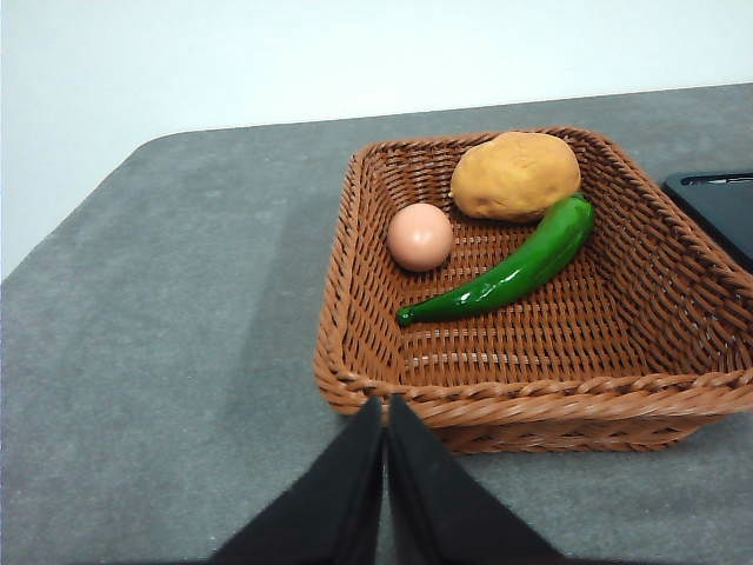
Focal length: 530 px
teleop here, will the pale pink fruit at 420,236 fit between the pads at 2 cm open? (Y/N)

N

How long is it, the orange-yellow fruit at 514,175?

Looks like 9.0 cm.

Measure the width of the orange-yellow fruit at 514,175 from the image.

6.3 cm, roughly.

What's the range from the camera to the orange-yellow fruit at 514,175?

Estimated at 36.2 cm.

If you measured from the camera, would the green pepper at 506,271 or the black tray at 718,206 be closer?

the green pepper

